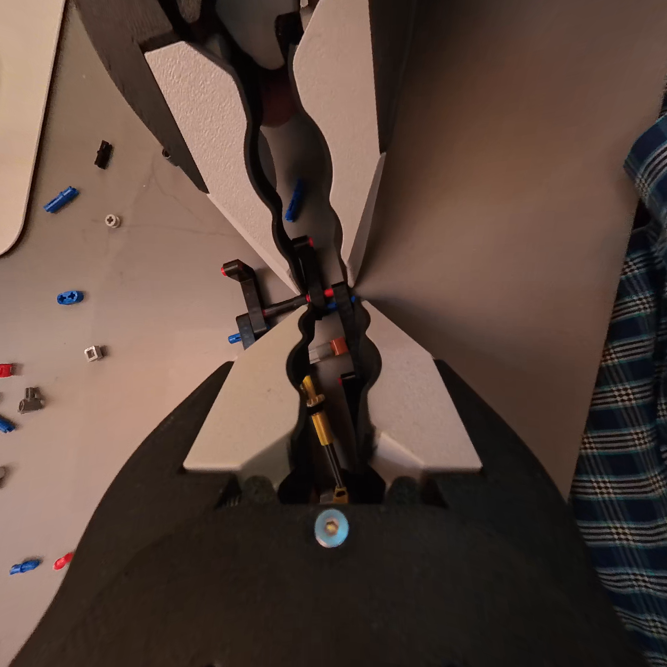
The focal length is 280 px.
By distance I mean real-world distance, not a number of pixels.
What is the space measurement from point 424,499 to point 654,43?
23.0 cm

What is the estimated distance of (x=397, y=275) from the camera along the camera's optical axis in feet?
0.495

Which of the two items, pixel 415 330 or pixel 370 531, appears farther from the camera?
pixel 415 330

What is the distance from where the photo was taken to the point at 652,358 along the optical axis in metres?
0.135

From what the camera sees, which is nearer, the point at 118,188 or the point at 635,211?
the point at 635,211

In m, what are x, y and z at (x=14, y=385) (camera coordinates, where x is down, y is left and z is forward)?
(0.035, 0.216, 0.189)

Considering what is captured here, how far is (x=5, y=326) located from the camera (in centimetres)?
19.1

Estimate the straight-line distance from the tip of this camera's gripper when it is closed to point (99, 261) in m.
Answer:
0.156

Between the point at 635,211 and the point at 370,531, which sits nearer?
the point at 370,531

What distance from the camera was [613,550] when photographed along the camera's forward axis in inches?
5.19

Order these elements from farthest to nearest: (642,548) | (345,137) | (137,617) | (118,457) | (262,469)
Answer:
(118,457)
(642,548)
(345,137)
(262,469)
(137,617)

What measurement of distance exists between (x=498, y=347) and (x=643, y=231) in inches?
3.62

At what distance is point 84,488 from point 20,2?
32.6 centimetres

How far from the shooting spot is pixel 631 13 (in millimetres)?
134

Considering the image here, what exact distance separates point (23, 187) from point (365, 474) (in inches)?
11.22

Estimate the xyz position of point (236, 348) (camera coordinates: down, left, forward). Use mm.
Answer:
(9, 57, 165)

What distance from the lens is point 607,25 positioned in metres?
0.136

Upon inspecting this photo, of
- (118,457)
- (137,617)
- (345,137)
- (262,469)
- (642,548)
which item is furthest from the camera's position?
(118,457)

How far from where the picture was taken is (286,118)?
135 millimetres

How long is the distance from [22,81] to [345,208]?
0.254 metres

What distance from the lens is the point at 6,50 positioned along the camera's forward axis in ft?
0.621

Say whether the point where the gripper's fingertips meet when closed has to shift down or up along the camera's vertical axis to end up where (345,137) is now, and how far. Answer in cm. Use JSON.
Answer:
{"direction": "up", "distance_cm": 5.3}

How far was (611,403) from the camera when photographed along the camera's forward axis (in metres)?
0.137

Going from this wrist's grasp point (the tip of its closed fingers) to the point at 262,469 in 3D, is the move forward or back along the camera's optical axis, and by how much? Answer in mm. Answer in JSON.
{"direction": "back", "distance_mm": 86}

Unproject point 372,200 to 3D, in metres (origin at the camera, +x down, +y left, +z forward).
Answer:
(-0.054, -0.016, 0.115)

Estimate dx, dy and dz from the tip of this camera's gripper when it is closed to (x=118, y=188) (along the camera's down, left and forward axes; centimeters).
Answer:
(-7.7, 13.7, 2.7)

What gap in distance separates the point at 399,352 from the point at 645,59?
18.9cm
